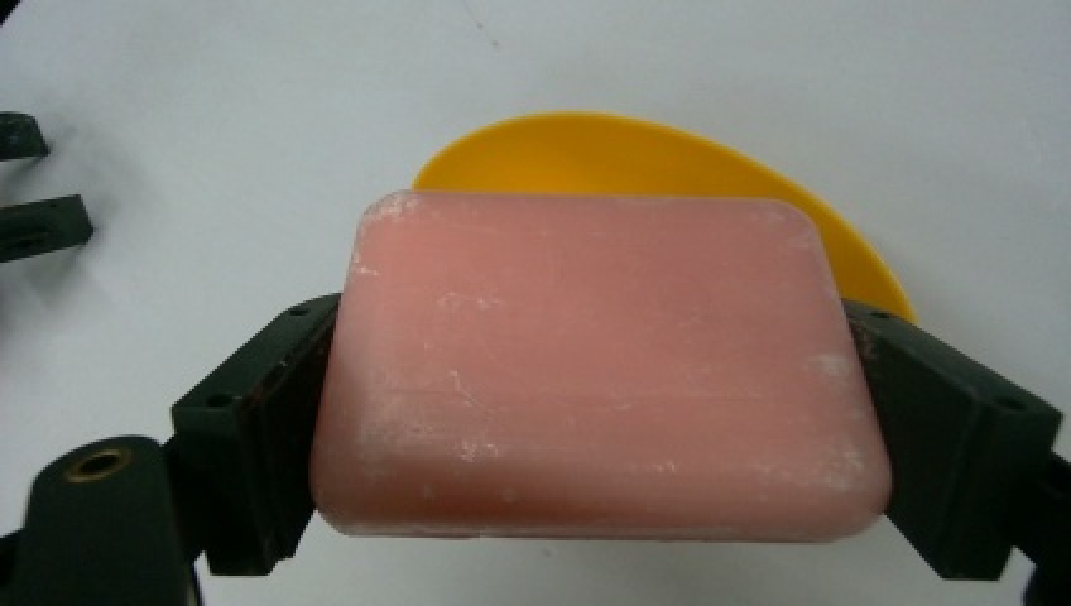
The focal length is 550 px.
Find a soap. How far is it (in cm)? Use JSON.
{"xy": [597, 385], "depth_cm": 7.1}
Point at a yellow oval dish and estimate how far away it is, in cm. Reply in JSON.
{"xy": [559, 152], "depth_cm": 15.2}
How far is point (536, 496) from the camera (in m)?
0.066
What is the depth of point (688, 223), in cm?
8.4
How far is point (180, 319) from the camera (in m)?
0.238
